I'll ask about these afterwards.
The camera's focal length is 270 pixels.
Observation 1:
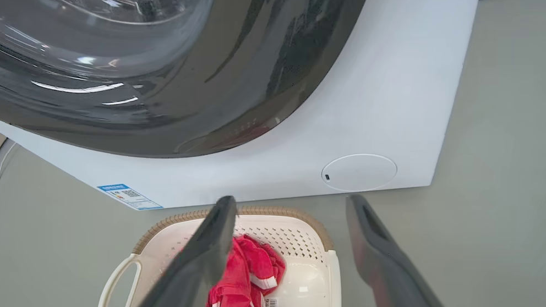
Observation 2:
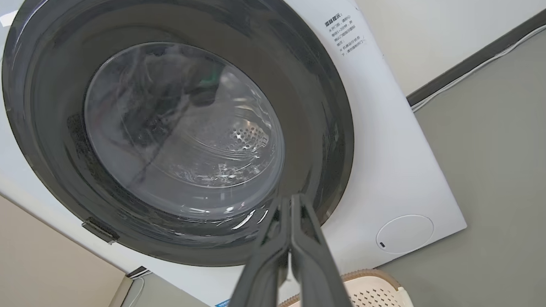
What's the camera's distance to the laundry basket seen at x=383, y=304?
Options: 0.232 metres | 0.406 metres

0.406 metres

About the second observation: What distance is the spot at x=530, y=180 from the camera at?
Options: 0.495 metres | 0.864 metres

0.495 metres

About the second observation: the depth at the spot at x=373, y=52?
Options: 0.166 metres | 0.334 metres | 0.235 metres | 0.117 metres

0.334 metres

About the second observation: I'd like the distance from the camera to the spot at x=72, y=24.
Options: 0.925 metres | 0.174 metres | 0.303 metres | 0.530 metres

0.303 metres

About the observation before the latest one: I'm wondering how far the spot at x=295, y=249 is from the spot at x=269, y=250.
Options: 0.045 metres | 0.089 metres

0.045 metres

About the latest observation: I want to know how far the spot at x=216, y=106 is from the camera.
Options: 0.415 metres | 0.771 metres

0.415 metres

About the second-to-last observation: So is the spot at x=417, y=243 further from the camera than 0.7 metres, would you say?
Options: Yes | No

No

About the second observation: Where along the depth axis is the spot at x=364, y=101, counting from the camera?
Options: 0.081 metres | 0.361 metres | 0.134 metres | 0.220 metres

0.361 metres

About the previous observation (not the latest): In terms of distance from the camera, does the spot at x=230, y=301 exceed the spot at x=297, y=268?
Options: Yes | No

No

